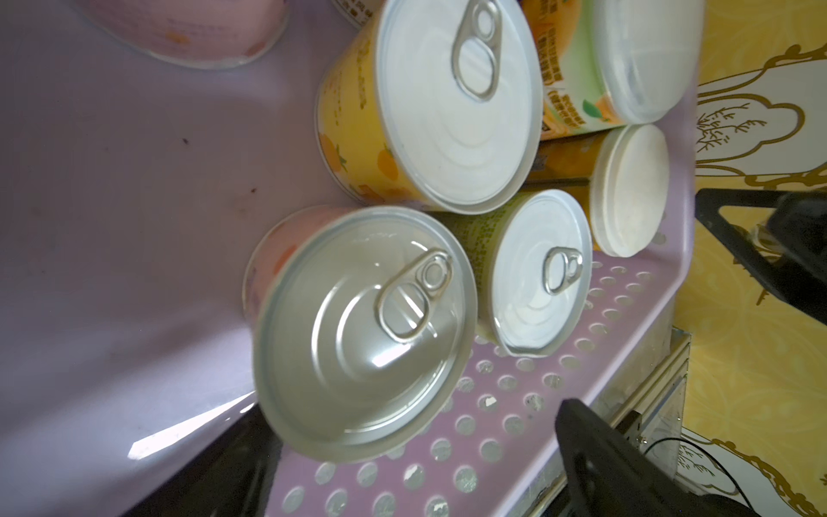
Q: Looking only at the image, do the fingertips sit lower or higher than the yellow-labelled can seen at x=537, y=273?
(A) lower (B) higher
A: (A)
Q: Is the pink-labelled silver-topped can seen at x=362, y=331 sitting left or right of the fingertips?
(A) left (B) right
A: (A)
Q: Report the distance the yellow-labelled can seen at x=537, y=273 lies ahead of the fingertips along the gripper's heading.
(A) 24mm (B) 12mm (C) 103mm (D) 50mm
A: (D)
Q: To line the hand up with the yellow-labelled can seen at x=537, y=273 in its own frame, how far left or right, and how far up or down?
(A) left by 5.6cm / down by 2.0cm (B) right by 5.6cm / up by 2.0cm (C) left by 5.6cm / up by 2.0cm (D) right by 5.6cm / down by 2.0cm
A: (B)
